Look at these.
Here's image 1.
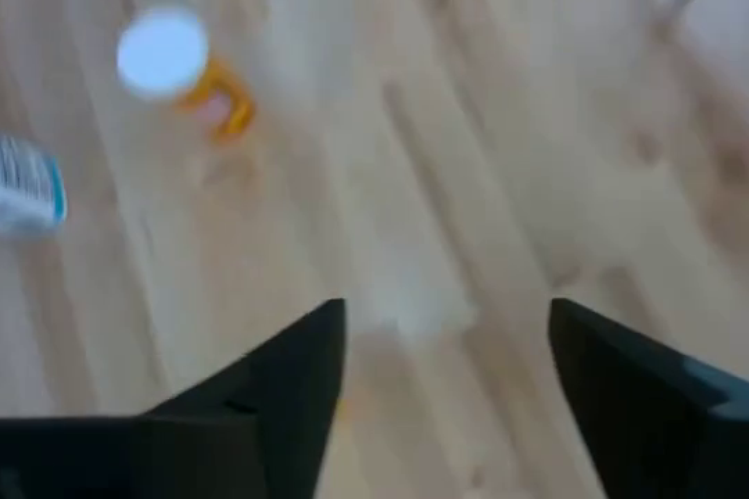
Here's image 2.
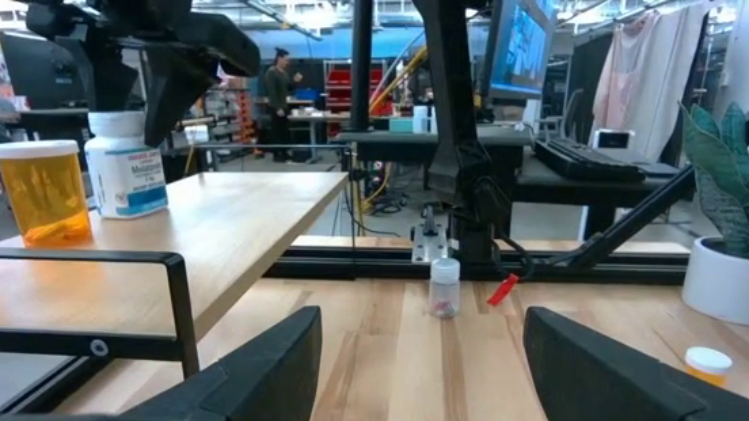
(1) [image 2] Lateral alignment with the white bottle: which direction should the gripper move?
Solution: left
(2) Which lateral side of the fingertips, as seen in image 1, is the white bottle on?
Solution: left
